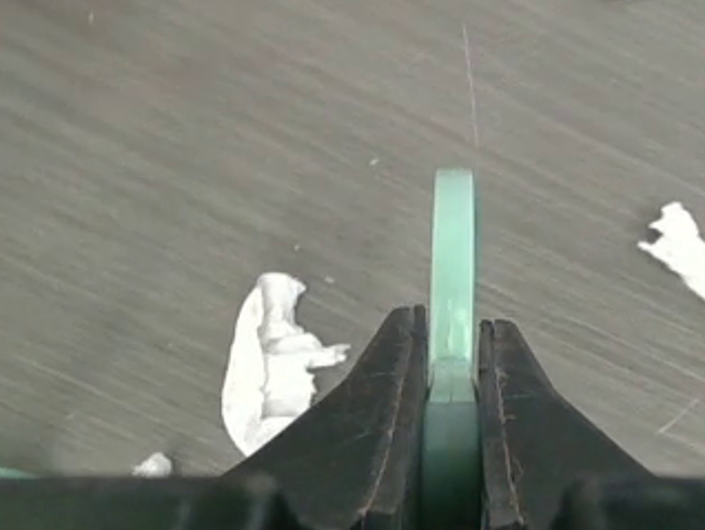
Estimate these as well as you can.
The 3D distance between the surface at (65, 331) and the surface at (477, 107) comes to 22.0cm.
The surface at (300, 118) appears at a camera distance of 42.8cm.
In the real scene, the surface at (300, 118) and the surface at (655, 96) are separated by 18.9cm, point to point.
